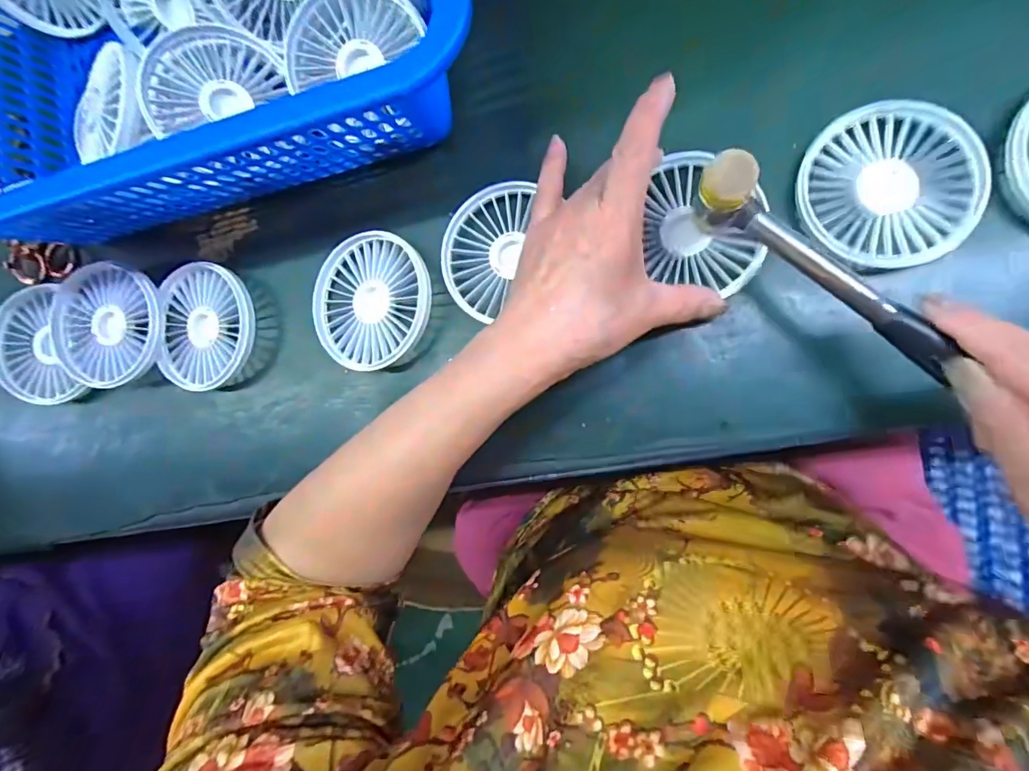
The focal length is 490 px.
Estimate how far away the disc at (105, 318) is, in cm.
36.4
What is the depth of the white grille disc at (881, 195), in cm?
26.5
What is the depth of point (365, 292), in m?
0.315
